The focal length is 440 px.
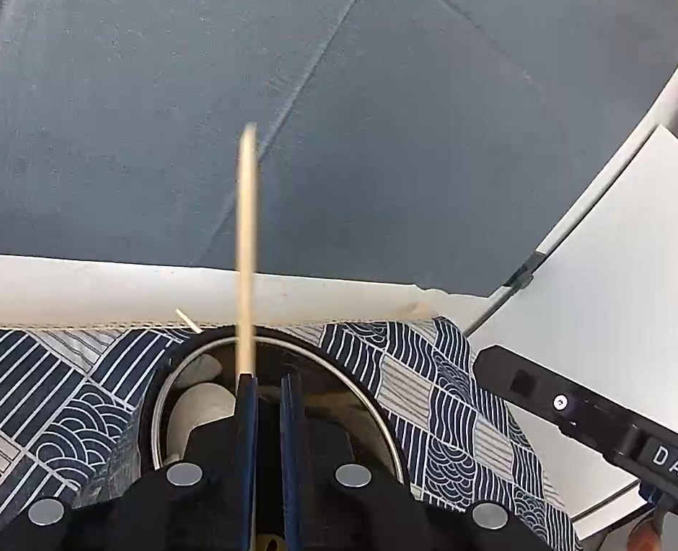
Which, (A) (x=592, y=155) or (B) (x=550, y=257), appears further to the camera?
(B) (x=550, y=257)

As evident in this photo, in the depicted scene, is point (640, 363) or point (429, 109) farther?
point (640, 363)

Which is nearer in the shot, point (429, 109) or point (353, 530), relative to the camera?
point (353, 530)

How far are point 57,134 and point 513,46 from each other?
1.240 ft

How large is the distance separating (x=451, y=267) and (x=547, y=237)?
0.281 metres

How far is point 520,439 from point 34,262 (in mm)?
602

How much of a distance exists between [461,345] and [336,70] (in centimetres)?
43.6

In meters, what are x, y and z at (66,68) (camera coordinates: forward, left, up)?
(0.197, 0.149, 0.120)

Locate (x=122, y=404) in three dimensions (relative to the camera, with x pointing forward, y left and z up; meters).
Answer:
(0.268, 0.145, -0.089)

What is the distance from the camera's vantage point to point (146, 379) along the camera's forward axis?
0.289 meters

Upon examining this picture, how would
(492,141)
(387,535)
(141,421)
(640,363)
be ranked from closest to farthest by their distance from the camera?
1. (387,535)
2. (141,421)
3. (492,141)
4. (640,363)

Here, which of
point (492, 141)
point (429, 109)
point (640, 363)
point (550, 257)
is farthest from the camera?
point (550, 257)

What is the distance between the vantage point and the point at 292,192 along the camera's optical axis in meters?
0.368

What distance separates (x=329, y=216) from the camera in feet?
1.361

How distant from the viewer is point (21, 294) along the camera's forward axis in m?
0.272

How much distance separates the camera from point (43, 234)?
0.277m

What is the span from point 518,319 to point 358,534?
2.754ft

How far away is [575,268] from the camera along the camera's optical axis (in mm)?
750

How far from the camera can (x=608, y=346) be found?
69.0 cm

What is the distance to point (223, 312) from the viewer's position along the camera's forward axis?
1.282 ft

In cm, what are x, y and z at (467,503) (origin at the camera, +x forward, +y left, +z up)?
(40.1, -14.0, -22.9)

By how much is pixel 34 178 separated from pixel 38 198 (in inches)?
0.71

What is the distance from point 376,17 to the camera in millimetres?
269
